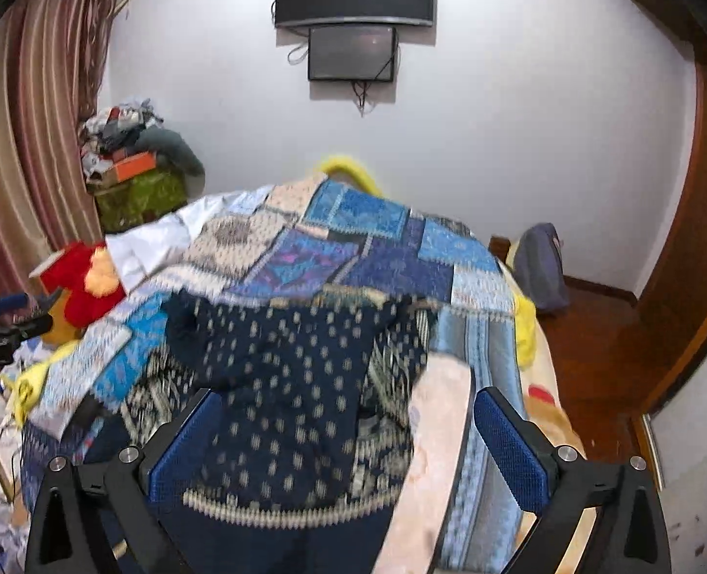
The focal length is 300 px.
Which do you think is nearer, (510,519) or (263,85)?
(510,519)

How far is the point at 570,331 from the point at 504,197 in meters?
0.777

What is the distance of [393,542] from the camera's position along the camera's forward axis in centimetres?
20.0

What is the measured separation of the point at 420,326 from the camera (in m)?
0.395

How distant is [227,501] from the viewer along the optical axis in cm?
22.4

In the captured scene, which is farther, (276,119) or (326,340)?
(276,119)

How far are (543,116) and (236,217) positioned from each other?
1447mm

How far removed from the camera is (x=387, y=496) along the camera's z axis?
242mm

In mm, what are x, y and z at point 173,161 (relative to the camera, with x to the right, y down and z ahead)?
(-1015, -731, 1374)

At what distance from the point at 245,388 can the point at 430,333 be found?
25.3 centimetres

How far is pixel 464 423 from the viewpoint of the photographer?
0.308 metres

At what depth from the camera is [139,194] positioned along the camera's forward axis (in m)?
1.221

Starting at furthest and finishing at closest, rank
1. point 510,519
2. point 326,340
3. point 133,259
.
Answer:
point 133,259 > point 326,340 > point 510,519

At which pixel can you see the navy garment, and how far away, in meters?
(295,362), 0.357 meters

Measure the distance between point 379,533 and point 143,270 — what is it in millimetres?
718

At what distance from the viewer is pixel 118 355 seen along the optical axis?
37.9cm

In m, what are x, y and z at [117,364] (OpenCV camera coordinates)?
(-0.390, 0.123, 0.368)

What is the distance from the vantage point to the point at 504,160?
125.9cm
